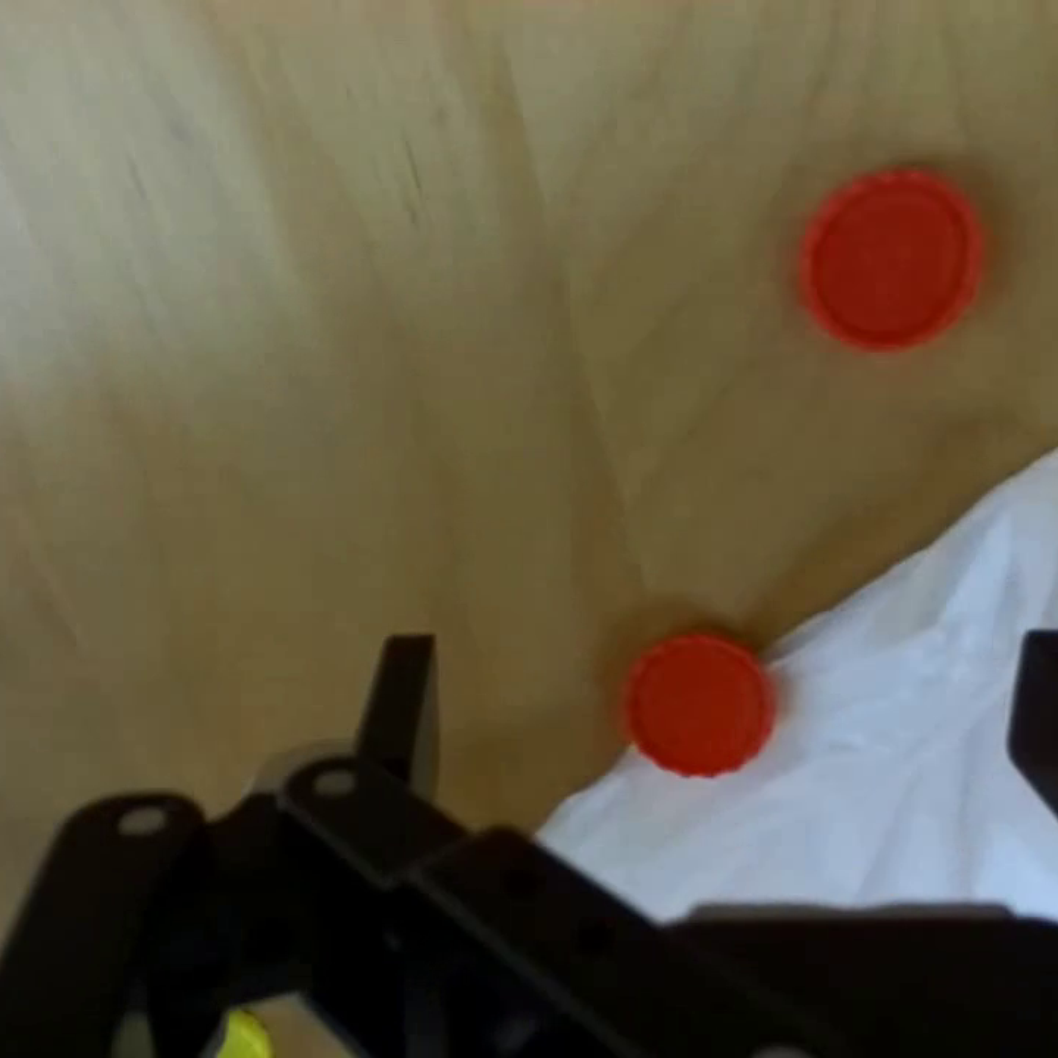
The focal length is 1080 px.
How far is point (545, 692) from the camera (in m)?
0.23
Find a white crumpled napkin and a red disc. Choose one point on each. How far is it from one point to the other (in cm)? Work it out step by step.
White crumpled napkin: at (949, 778), depth ≈ 23.7 cm
Red disc: at (698, 704), depth ≈ 22.7 cm
Offset in the image plane ≈ 6.0 cm
Depth offset = 23.7 − 22.7 = 1.0 cm
Total distance = √(offset in the image plane² + depth offset²) = √(6.0² + 1.0²) = 6.1 cm
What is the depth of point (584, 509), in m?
0.22
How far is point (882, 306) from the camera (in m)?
0.20
